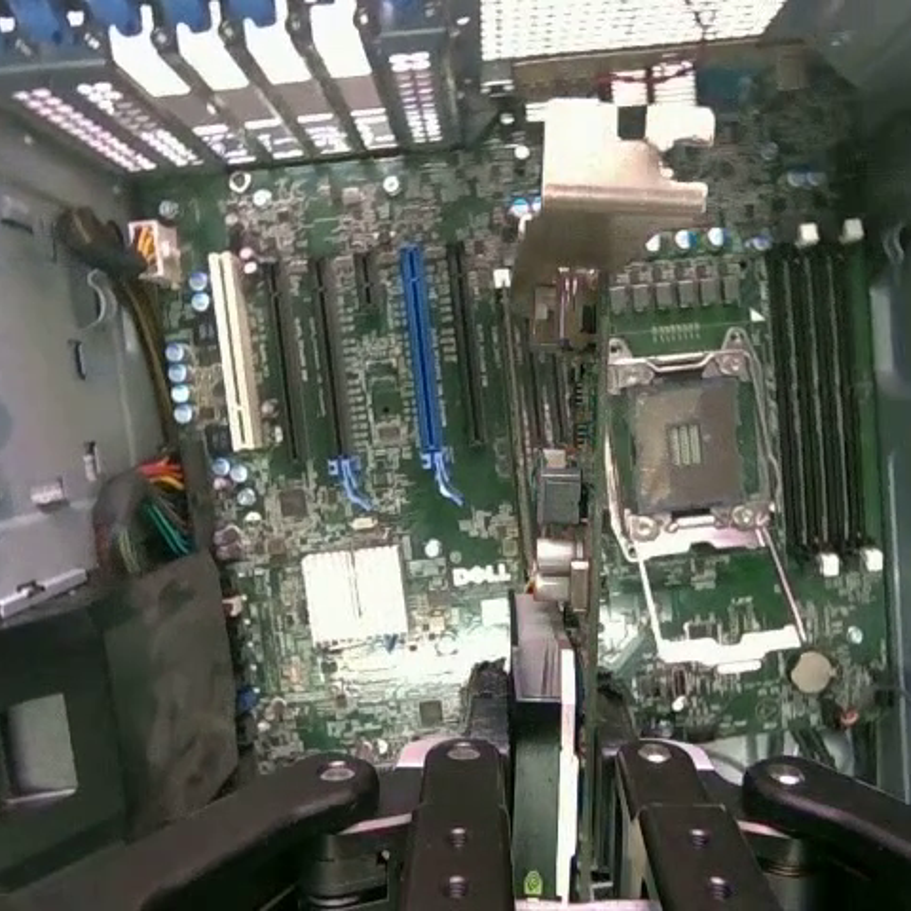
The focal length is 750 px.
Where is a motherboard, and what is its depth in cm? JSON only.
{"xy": [369, 397], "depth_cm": 33.9}
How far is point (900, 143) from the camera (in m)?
0.302
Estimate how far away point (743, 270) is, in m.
0.339
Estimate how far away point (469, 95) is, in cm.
30.8
